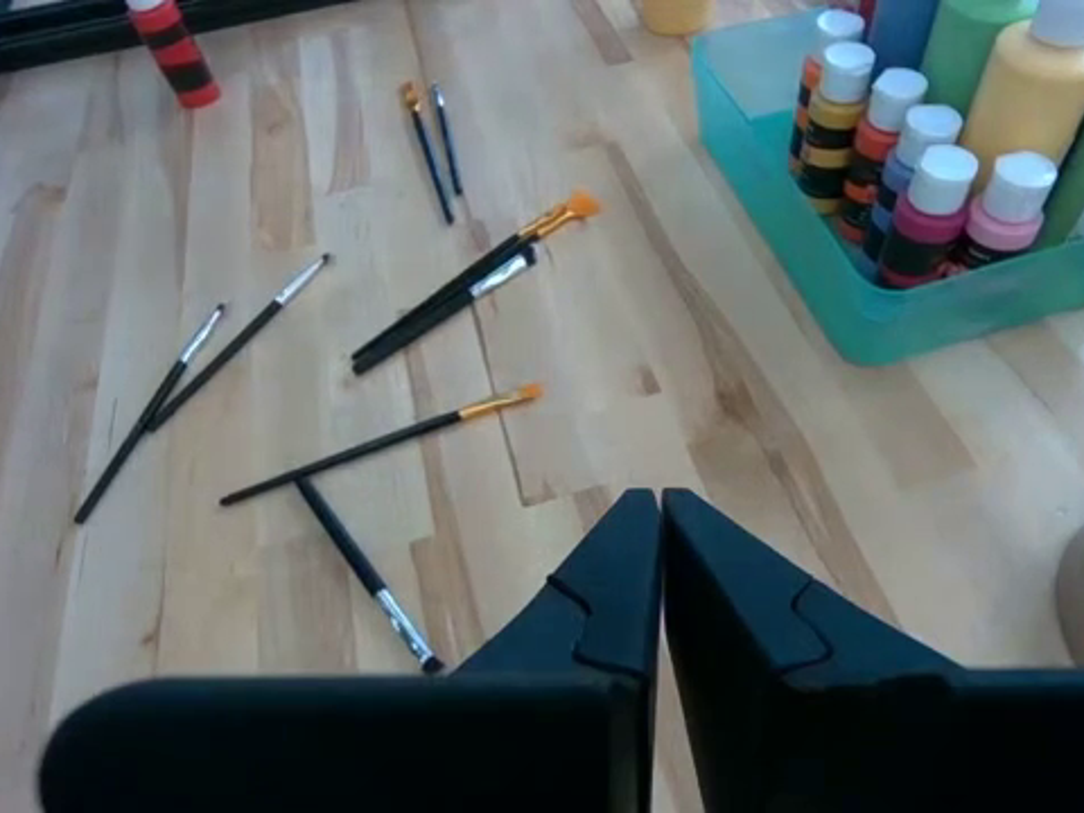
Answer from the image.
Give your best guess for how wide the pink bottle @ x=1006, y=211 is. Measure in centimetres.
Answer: 3.3 centimeters
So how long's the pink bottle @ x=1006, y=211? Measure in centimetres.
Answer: 5.1 centimeters
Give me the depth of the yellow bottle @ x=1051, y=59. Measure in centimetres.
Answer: 31.6 centimeters
